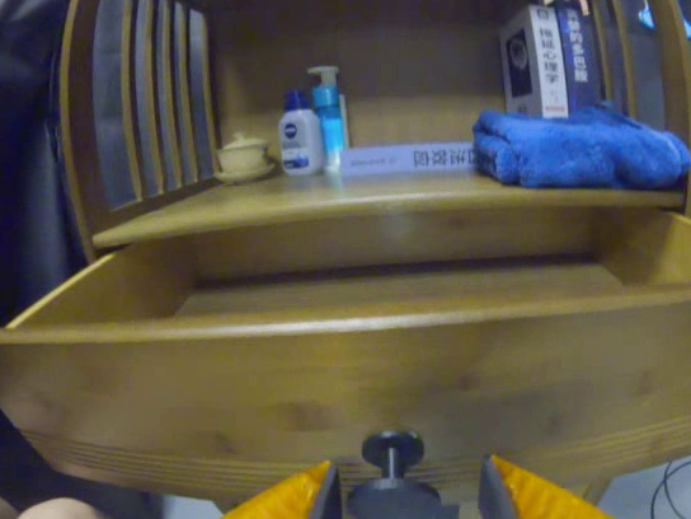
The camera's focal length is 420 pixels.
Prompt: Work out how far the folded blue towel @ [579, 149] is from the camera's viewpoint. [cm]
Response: About 26.4 cm from the camera.

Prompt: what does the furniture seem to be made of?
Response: varnished wood

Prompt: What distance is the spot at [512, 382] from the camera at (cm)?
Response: 14.6 cm.

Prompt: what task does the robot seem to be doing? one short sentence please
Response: it seems to be opening or closing a drawer by its knob.

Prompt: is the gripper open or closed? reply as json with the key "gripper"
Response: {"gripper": "open"}

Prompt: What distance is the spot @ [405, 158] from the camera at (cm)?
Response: Estimated at 46.3 cm.

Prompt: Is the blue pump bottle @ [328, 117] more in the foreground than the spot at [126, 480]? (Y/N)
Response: N

